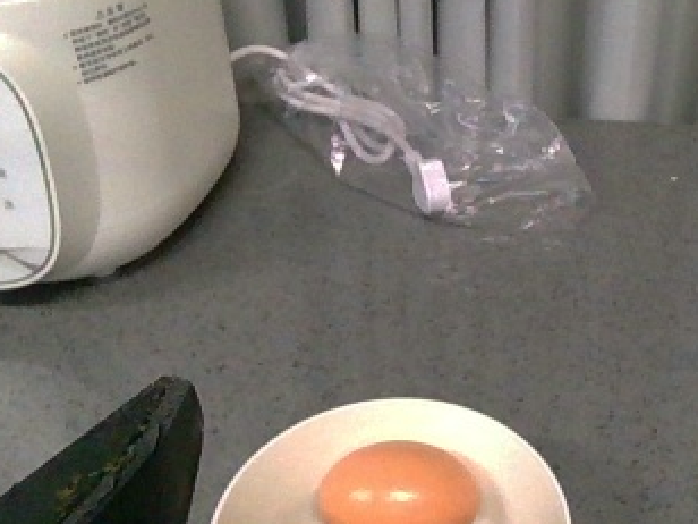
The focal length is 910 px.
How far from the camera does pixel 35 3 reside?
0.403 metres

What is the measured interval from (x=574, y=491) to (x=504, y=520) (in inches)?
2.04

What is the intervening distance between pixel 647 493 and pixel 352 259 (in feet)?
0.713

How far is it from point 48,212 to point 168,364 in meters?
0.090

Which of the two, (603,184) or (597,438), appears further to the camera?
(603,184)

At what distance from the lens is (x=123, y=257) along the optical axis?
19.40 inches

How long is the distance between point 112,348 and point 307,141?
23.2cm

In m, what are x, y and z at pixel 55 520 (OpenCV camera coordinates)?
(-0.024, 0.021, 0.080)

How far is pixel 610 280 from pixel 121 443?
42.7cm

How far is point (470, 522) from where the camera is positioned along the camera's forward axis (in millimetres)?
327

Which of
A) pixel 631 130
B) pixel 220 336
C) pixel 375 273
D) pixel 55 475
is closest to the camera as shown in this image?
pixel 55 475

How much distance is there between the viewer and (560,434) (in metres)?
0.392

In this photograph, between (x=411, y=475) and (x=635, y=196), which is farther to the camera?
(x=635, y=196)

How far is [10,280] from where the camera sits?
46.7cm

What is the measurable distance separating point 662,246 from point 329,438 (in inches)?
10.34

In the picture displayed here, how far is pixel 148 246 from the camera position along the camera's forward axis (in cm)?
50.2

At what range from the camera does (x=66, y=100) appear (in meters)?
0.425

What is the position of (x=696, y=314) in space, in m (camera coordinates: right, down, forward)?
(0.181, 0.028, 0.454)

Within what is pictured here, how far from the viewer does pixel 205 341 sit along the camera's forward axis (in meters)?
0.464

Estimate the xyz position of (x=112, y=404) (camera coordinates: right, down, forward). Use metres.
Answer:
(-0.105, 0.064, 0.432)

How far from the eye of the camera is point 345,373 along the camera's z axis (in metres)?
0.436

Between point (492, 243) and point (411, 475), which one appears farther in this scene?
point (492, 243)

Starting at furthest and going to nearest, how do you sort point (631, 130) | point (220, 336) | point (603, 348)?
1. point (631, 130)
2. point (220, 336)
3. point (603, 348)
